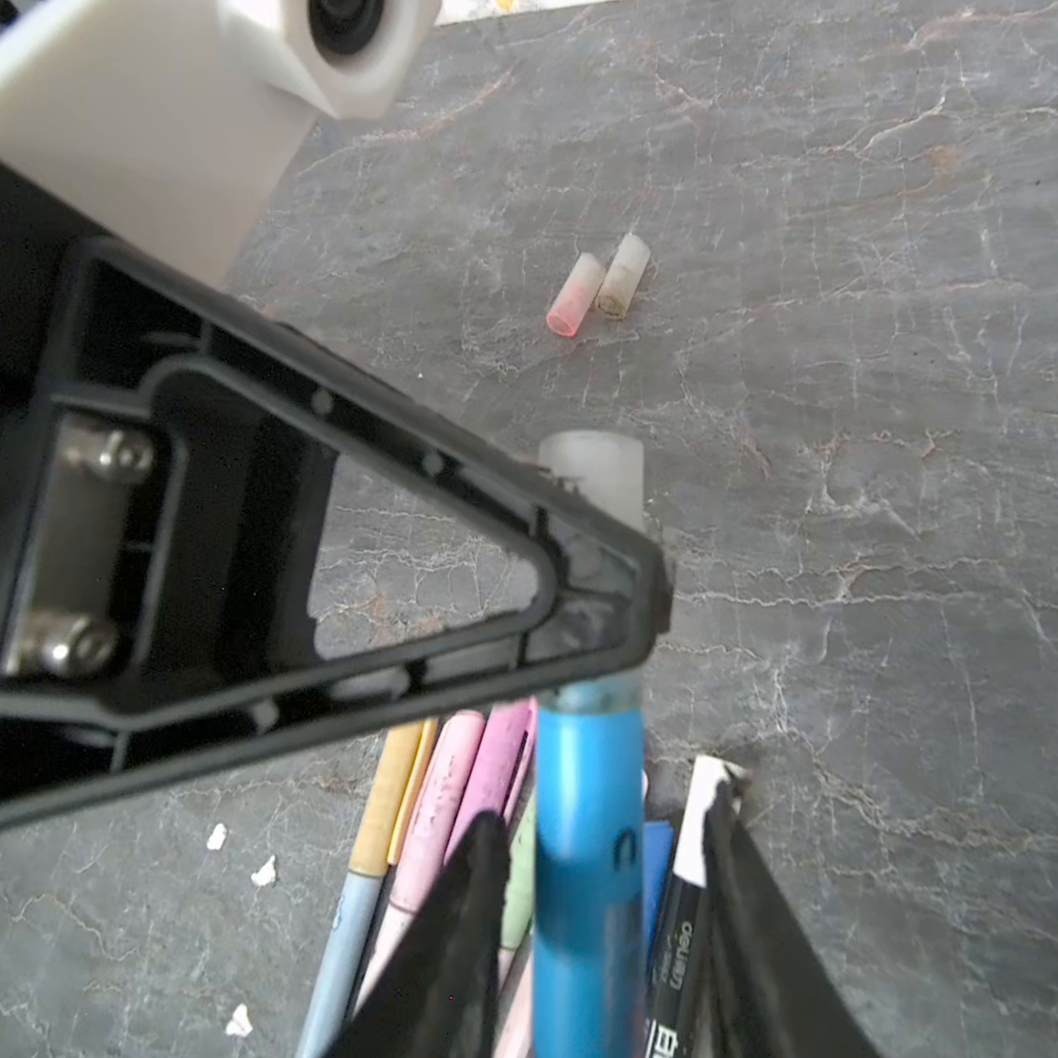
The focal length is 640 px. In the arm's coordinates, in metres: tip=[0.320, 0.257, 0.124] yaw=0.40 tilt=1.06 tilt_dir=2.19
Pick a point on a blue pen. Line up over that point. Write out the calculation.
Blue pen: at (585, 917)
Where the gripper would land: (590, 847)
Error right in the image: about 0.001 m
Error up in the image: about -0.008 m
Image right, in the arm's axes = (cos(yaw), sin(yaw)) = (cos(0.40), sin(0.40)) = (0.921, 0.389)
Image up, in the arm's axes = (-sin(yaw), cos(yaw)) = (-0.389, 0.921)
Move = error right * image right + error up * image up = 0.001 * (0.921, 0.389) + (-0.008) * (-0.389, 0.921) = (0.004, -0.007) m
New position = tip + move = (0.320, 0.257) + (0.004, -0.007) = (0.324, 0.250) m
Length of the move = sqrt(0.004^2 + (-0.007)^2) = 0.008 m
Lined up before the move (within 0.02 m)? 0.008 < 0.02, so yes
